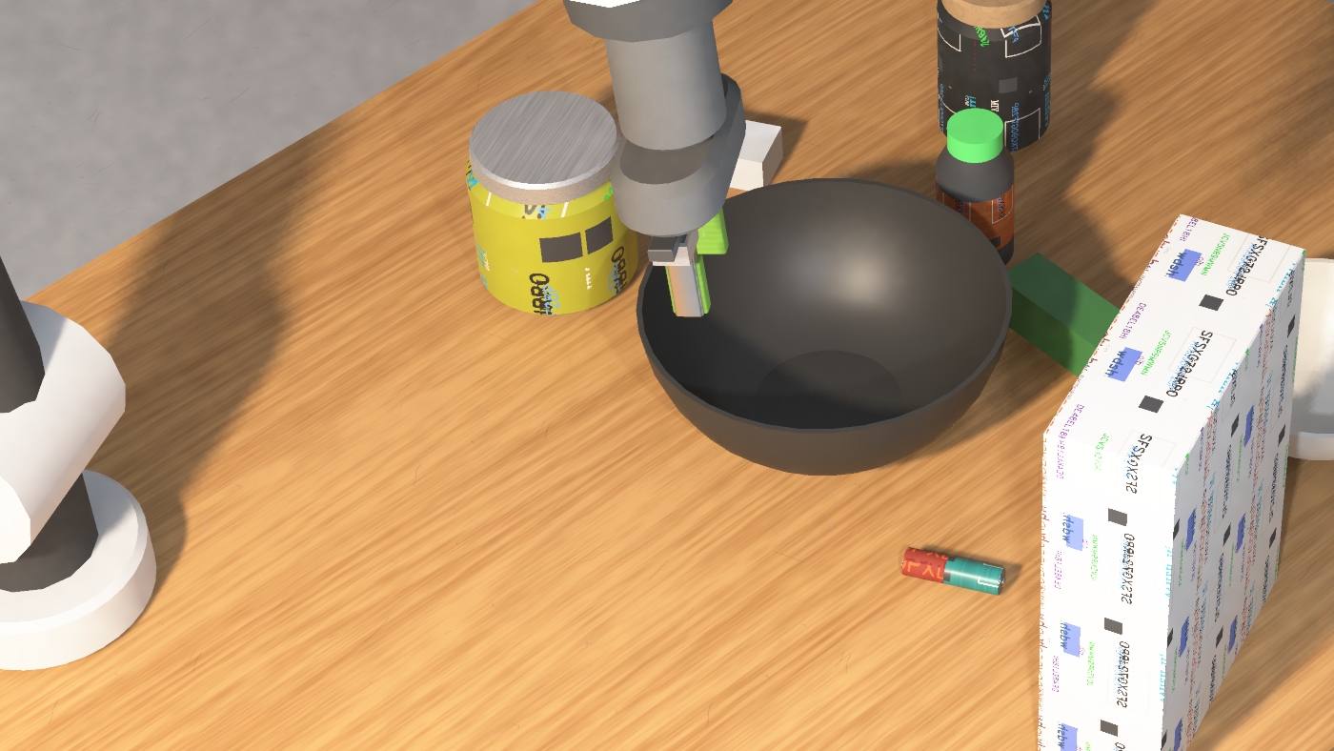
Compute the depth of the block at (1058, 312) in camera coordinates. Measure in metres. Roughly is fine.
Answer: Roughly 1.8m.
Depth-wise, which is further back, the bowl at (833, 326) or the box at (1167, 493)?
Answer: The bowl.
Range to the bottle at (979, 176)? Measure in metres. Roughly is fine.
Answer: Roughly 1.8m.
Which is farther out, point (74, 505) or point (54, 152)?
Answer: Point (54, 152).
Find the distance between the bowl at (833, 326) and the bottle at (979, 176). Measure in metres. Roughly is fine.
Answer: Roughly 0.1m.
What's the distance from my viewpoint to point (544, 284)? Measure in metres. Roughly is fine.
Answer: Roughly 1.8m.
